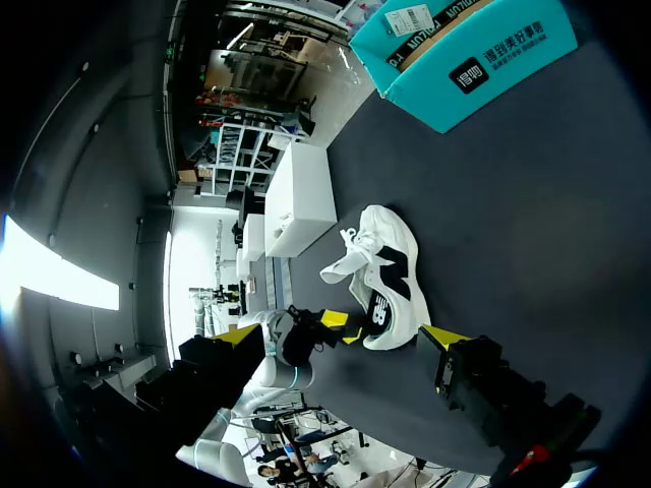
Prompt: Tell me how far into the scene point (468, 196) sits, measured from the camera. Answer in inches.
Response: Around 11.6 in.

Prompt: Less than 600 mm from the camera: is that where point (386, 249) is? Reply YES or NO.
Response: YES

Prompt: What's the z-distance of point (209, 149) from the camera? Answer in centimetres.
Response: The camera is 295.0 cm from point (209, 149).

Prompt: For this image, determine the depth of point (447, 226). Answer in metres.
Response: Somewhere near 0.333 m.

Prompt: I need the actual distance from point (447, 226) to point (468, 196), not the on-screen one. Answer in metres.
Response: 0.064 m

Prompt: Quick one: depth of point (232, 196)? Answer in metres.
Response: About 4.344 m from the camera.

